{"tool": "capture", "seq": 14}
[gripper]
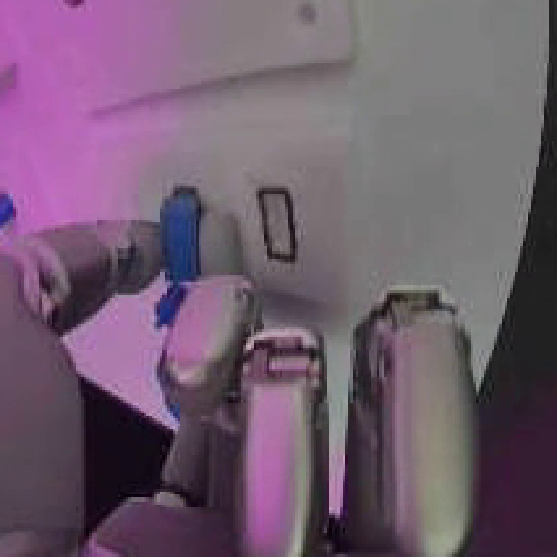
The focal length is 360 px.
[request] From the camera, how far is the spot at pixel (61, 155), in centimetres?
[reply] 15
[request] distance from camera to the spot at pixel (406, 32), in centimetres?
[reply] 9
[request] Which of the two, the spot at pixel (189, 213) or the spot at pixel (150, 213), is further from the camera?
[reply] spot at pixel (150, 213)
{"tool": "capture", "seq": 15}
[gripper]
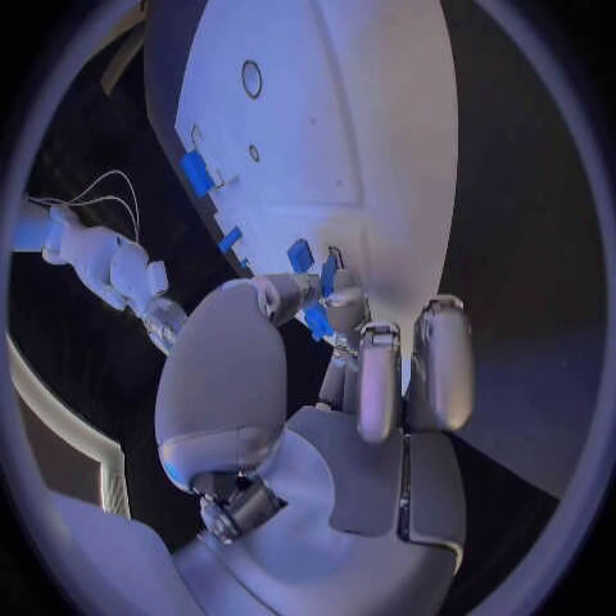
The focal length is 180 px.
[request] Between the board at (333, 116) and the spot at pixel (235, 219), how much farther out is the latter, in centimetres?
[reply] 19
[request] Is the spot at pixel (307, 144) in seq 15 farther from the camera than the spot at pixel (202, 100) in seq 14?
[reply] Nope
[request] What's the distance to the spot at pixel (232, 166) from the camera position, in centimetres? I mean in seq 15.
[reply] 16
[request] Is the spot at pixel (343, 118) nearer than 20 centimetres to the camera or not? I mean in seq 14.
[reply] Yep
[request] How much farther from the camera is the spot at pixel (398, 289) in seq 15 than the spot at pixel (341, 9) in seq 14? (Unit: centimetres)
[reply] 3
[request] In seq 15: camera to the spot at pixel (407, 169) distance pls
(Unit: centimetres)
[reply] 7
